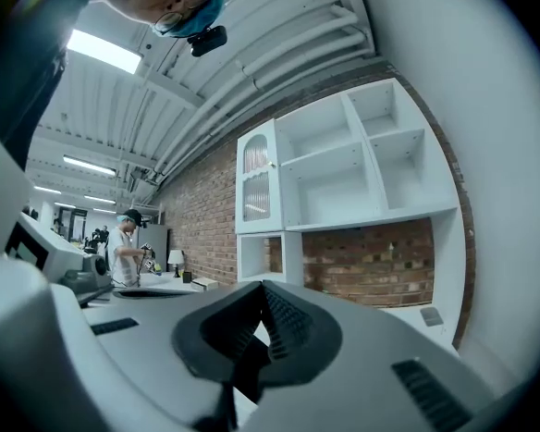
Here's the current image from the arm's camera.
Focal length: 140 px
**What distance separates the surface at x=276, y=132 from the surface at x=335, y=126 in inches?**
15.5 in

**Say whether the surface at x=335, y=126 is located less than 70 in from the camera that shot this.**
Yes

**From where this photo was taken, how far away is the surface at x=145, y=150 in inches?**
82.0 in

**Assess if the surface at x=253, y=243 is at a larger distance from the camera than the surface at x=177, y=270.**
No

**distance camera the surface at x=141, y=245
Use inches.**
67.9 in

**Where along the depth axis is the surface at x=276, y=132, counting from the camera in inches?**
28.4 in

**I'd like to know the distance between the surface at x=253, y=243 and the surface at x=141, y=245. Use inches.**
84.4 in

